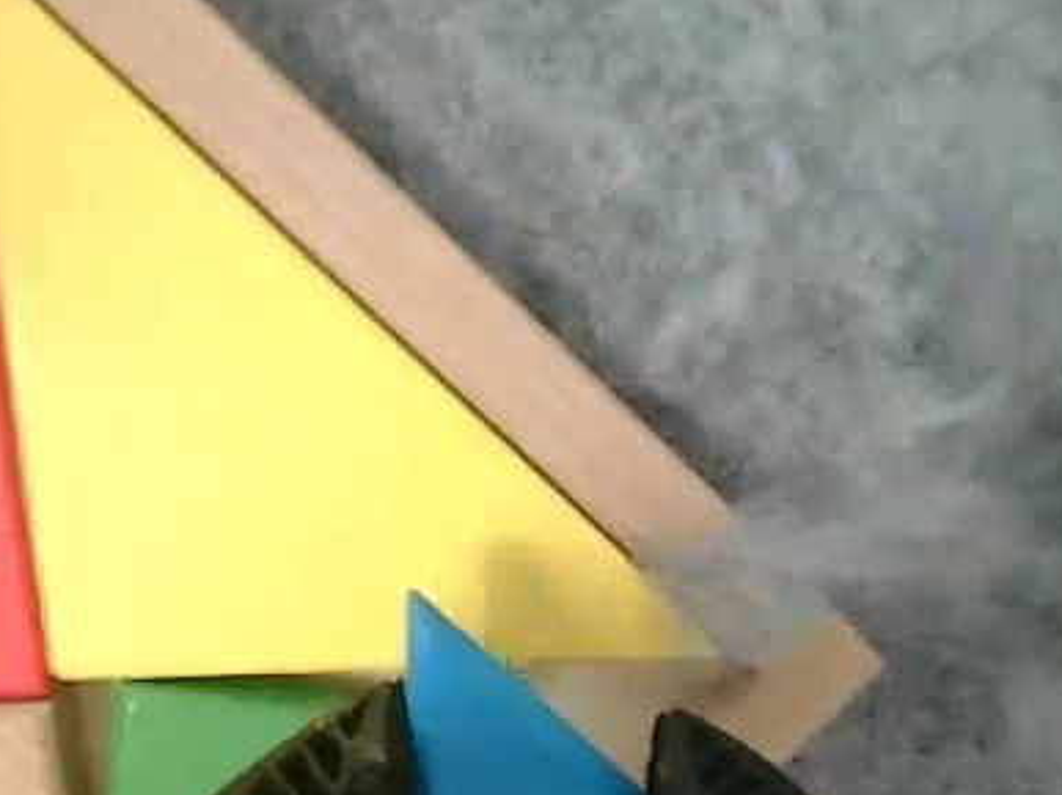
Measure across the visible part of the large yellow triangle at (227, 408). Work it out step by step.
Real span ≈ 4.4 cm
Edge pixels: (41, 609), (342, 287)
Apparent span = √((342 - 41)² + (609 - 287)²) = 441 px
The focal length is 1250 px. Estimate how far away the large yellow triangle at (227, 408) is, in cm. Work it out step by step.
Distance = focal length · real span / apparent span = 1250 · 4.4 / 441 = 12.5 cm
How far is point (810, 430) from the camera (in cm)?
13.4
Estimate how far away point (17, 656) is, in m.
0.127
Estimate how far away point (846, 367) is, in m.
0.132
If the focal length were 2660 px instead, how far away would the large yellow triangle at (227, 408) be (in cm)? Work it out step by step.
Distance = focal length · real span / apparent span = 2660 · 4.4 / 441 = 26.5 cm
